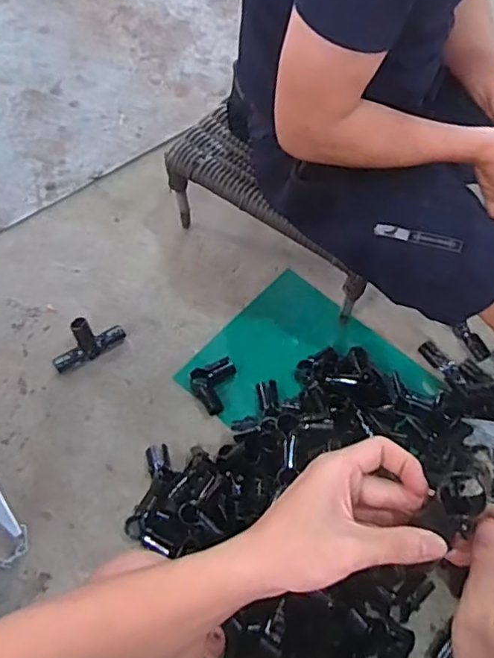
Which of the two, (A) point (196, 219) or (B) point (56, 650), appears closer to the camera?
(B) point (56, 650)

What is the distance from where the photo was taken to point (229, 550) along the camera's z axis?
1.273ft

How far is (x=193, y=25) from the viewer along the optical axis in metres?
1.429

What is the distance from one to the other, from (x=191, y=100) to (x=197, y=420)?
0.771m

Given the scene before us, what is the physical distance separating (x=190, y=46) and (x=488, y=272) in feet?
3.228

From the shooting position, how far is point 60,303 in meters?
1.057

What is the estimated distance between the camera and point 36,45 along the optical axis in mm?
1390

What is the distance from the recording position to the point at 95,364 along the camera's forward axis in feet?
3.301

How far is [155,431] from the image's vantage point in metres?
0.945

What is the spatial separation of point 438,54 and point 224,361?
56.6 cm

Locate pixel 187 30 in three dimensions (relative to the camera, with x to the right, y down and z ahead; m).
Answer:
(-0.147, -0.737, 1.418)

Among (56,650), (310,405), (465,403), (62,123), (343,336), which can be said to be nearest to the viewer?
(56,650)

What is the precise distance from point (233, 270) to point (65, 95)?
23.75 inches

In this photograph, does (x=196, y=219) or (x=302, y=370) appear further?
(x=196, y=219)

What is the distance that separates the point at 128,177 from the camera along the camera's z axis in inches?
47.54

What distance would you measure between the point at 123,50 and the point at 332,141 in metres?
0.896

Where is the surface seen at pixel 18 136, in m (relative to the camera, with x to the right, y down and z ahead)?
(-0.493, -0.414, 1.239)

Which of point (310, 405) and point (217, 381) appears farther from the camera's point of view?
point (217, 381)

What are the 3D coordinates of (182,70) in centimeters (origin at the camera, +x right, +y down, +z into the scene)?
(-15.3, -61.1, 135.8)

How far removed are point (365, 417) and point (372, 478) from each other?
467 mm

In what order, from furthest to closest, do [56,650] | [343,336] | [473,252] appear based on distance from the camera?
[343,336] → [473,252] → [56,650]

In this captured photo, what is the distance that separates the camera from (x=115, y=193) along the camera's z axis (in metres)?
1.186

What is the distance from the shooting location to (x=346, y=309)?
3.336ft
